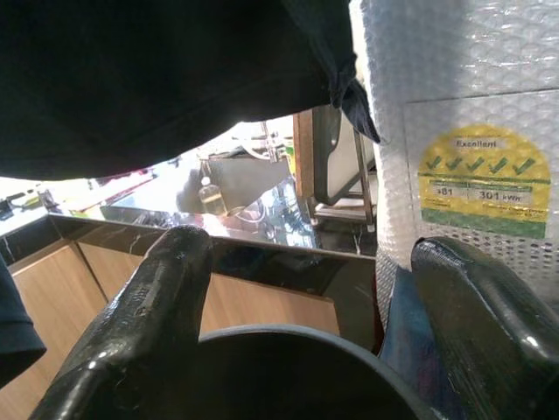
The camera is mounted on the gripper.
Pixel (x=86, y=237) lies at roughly 1.055 m from the camera.
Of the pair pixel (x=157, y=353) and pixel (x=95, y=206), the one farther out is pixel (x=95, y=206).
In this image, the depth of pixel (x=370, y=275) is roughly 0.492 m.
